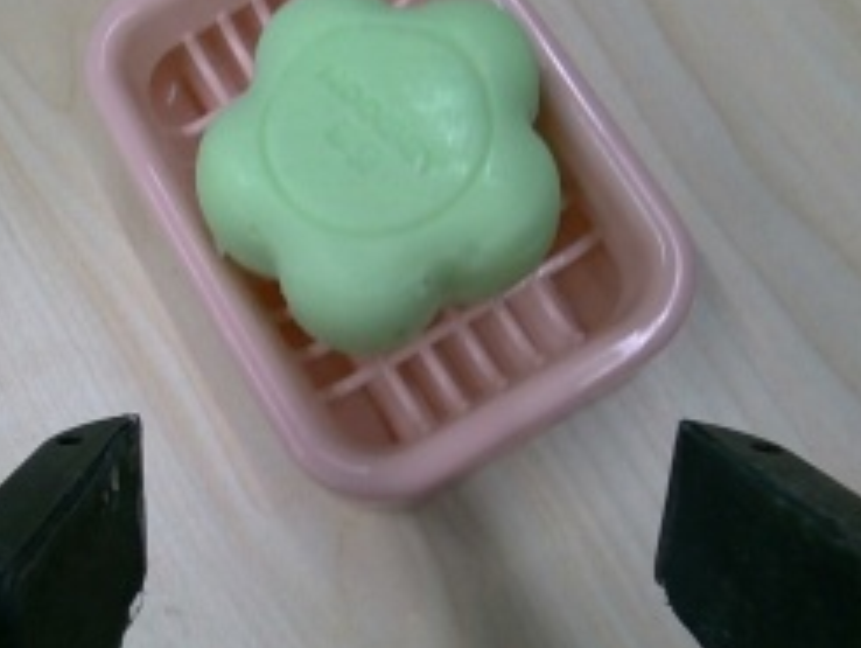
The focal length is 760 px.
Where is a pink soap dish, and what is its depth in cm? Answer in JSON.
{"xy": [397, 418], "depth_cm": 15.8}
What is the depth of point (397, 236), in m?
0.126
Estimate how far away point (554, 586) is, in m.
0.164
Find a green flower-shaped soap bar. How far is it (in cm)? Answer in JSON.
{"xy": [376, 187], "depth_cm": 12.7}
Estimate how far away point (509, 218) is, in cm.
12.6
